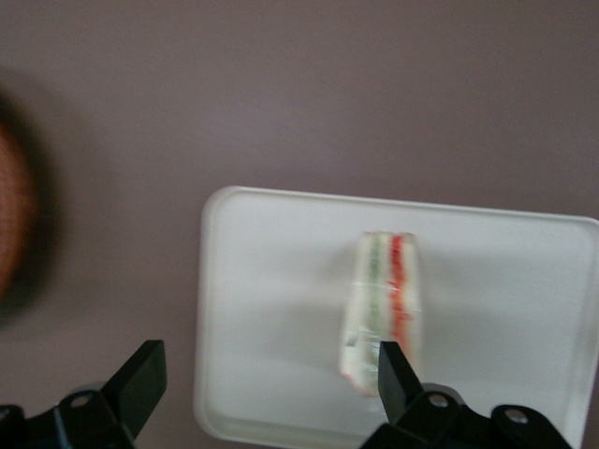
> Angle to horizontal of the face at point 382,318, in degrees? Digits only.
7
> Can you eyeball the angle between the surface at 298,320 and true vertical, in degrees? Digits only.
90
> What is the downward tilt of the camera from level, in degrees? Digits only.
81
